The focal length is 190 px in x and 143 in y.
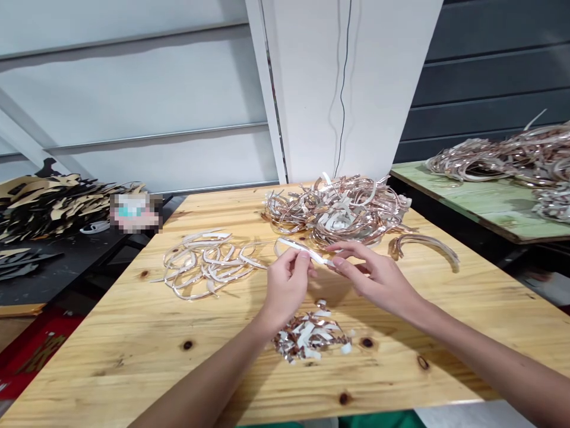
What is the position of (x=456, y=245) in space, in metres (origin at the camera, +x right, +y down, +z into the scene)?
(0.381, 0.093, 0.428)

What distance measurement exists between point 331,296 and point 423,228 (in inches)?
13.39

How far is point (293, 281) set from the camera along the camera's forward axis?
0.254 m

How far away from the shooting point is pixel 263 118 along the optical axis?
0.657 meters

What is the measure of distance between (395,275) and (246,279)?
0.893 feet

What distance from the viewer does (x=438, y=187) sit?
61.6 centimetres

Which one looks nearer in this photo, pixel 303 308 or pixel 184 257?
pixel 303 308

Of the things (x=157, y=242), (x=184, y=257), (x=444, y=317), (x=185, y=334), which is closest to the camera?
(x=444, y=317)

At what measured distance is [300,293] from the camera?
0.251 m

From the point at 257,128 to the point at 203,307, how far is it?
750mm

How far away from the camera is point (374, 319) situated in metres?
0.292

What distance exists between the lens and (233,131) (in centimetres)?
72.6

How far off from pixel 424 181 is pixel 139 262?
3.062ft

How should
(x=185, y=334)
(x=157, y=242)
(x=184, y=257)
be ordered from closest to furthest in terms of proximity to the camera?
(x=185, y=334)
(x=184, y=257)
(x=157, y=242)

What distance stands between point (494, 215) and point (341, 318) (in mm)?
507

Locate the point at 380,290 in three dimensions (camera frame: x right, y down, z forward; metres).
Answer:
(0.115, 0.124, 0.231)

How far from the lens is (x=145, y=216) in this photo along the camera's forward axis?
601 mm

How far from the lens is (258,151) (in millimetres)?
776

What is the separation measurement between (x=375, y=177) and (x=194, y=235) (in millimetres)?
774

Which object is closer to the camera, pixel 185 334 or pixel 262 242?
pixel 185 334

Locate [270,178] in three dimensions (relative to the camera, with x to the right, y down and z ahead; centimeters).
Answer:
(-6.7, -21.0, 82.7)

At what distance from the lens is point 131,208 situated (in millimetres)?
613
